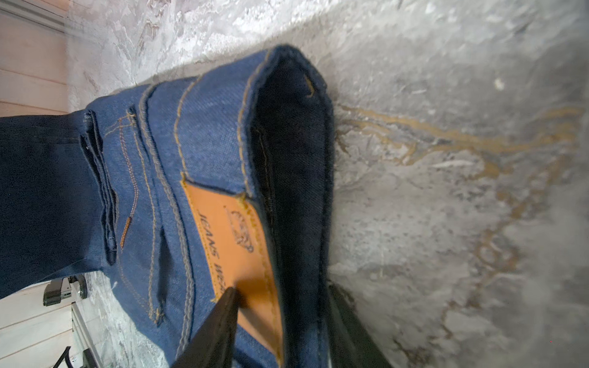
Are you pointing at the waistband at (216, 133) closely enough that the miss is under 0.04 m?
nope
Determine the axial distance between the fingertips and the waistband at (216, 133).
approximately 1.2 cm
